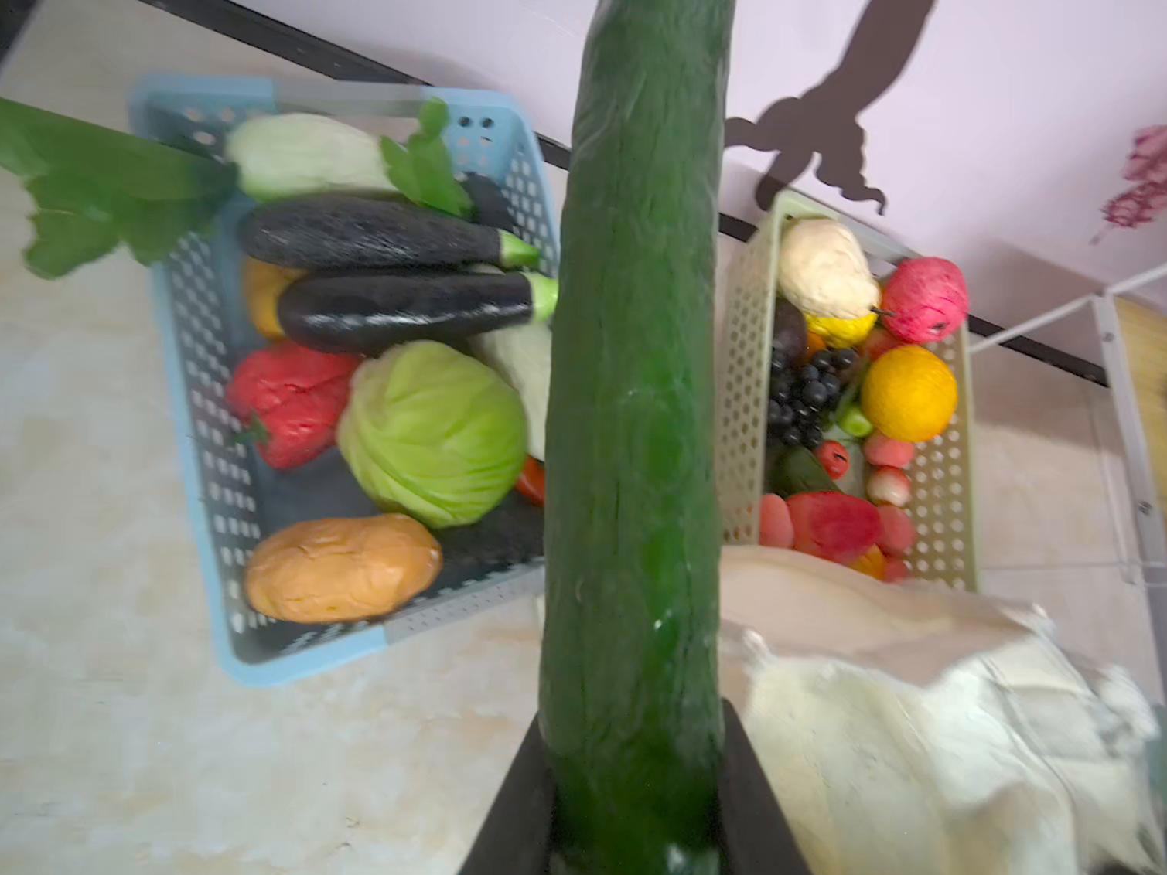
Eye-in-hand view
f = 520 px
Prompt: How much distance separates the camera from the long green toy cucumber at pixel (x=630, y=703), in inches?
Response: around 2.9 in

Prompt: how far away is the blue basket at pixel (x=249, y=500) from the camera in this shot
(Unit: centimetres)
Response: around 29.1 cm

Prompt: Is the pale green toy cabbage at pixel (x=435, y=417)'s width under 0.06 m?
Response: no

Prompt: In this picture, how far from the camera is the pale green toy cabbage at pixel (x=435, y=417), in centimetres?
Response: around 25.7 cm

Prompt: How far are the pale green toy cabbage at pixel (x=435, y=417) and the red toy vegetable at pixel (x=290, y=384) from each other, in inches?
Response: around 3.5 in

